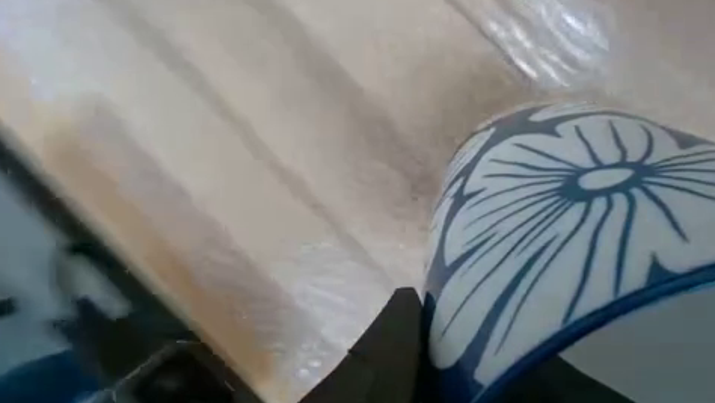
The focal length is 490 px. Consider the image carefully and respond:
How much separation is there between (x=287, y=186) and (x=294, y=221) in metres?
0.015

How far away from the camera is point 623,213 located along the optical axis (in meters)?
0.070

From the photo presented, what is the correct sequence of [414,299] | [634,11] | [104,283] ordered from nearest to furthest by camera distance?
[414,299], [634,11], [104,283]

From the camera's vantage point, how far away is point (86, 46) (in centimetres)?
21.9

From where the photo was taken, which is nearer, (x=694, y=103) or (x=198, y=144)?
(x=694, y=103)

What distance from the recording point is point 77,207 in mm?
239

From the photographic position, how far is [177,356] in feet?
0.722

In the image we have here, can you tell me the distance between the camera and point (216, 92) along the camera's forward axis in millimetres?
207

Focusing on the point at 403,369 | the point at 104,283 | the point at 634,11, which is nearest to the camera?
the point at 403,369

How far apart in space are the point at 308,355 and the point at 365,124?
0.108 metres

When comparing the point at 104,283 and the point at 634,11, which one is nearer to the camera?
the point at 634,11

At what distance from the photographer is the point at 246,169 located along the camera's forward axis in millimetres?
211

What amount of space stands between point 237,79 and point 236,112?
0.013m

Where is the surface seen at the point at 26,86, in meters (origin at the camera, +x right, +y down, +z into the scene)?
(-0.148, -0.051, 0.232)

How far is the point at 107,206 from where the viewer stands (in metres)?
0.234

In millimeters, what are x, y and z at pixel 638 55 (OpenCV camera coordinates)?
(95, -49, 161)

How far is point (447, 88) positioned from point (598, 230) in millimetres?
120

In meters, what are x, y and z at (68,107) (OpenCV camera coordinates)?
(-0.128, -0.041, 0.228)

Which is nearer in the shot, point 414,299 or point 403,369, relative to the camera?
point 403,369

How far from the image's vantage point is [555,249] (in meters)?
0.070

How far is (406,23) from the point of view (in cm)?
18.0

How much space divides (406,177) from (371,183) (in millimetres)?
14

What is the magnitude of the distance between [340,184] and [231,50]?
0.223ft
